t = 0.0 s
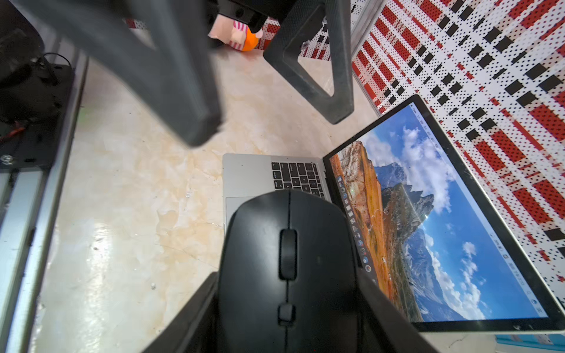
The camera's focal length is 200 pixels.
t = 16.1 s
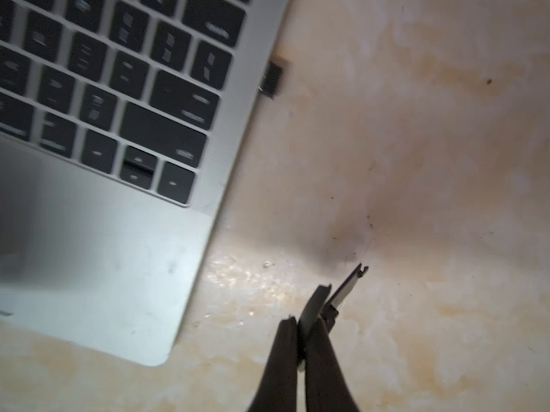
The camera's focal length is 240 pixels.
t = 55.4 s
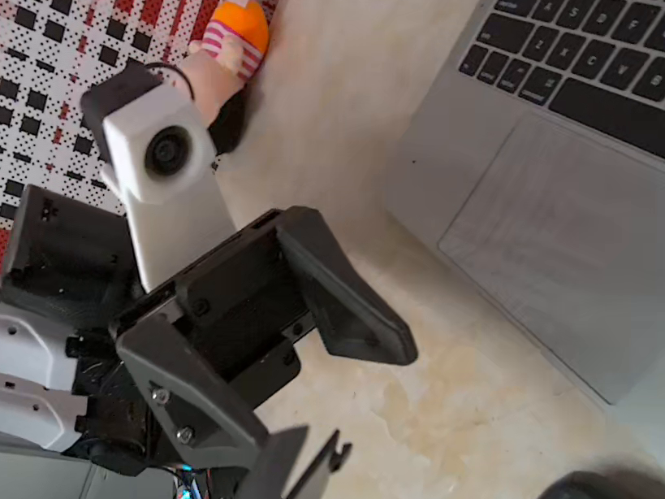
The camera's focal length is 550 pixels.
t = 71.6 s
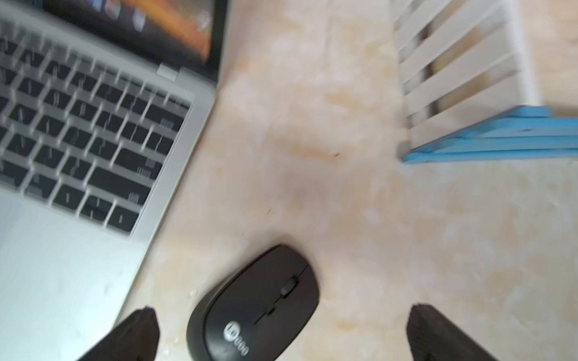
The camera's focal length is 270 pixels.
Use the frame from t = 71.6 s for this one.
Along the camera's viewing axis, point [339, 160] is 24 cm out.
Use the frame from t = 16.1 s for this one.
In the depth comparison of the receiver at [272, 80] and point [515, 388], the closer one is the receiver at [272, 80].
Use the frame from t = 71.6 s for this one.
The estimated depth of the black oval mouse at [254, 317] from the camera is 18 cm.
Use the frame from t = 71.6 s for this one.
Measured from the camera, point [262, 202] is 22 cm away.
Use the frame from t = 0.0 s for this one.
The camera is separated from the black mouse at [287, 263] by 8 cm.
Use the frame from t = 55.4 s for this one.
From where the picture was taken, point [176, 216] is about 22 cm away.
